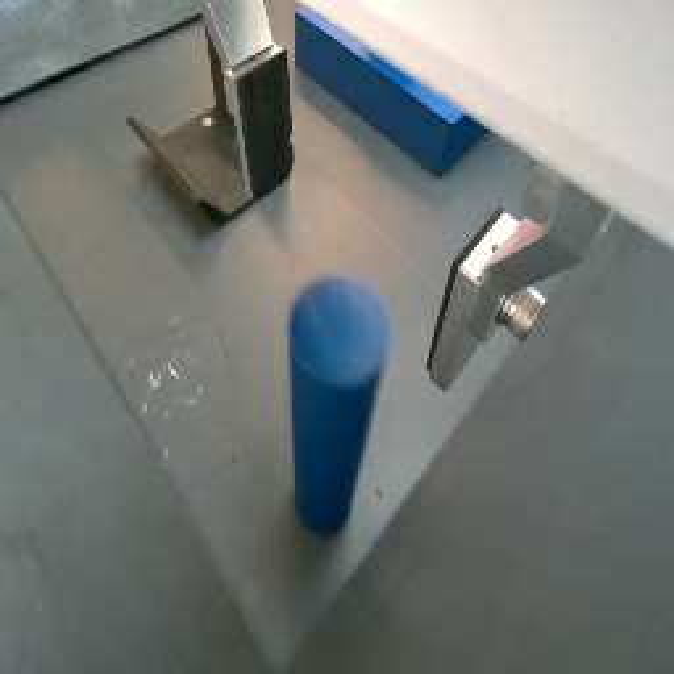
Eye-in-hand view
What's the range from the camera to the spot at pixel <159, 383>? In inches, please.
12.4

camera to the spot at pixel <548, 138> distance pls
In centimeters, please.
7.0

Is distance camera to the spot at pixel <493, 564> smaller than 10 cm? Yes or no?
No

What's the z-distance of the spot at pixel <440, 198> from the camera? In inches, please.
16.7

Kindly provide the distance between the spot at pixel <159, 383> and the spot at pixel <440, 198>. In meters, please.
0.301

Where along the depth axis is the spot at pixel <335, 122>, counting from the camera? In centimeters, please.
47.3

